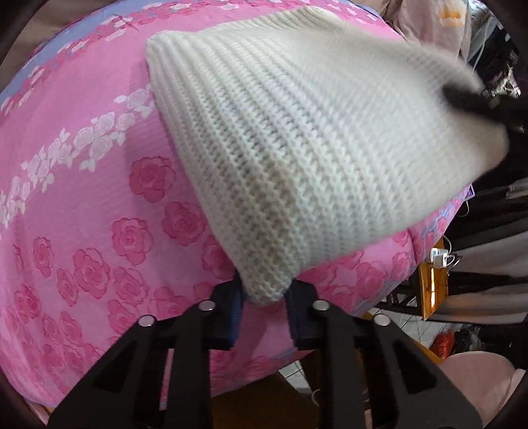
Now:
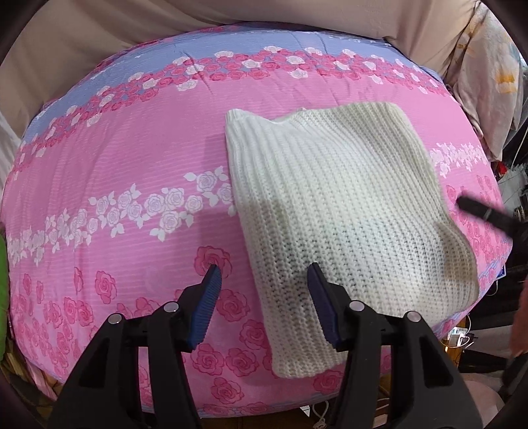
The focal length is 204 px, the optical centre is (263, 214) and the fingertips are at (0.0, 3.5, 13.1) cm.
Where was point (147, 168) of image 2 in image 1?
[76, 109]
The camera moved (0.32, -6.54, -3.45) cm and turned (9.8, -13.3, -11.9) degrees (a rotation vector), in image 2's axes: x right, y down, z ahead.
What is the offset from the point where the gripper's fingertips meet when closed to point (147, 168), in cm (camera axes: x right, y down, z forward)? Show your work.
In image 1: (76, 109)
Lens distortion: too large to triangulate
Estimated depth ~ 21.8 cm
Right of the camera ~ -14.3 cm
Down from the camera ~ -5.7 cm
From the fingertips = (right, down, depth) - fingertips = (-14.3, -5.7, 21.8) - (0.0, 3.5, 13.1) = (-14.3, -9.2, 8.7) cm
Between the fingers? no
